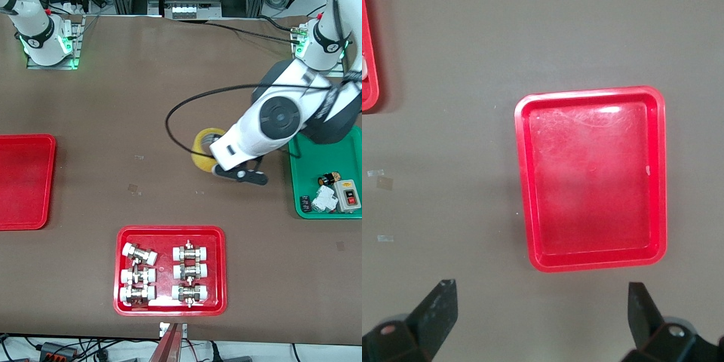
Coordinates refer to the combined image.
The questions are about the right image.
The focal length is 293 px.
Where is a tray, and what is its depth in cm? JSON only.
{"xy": [592, 181], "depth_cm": 55.9}
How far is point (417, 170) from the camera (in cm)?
55.0
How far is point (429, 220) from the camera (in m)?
0.57
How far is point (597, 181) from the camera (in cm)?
55.9
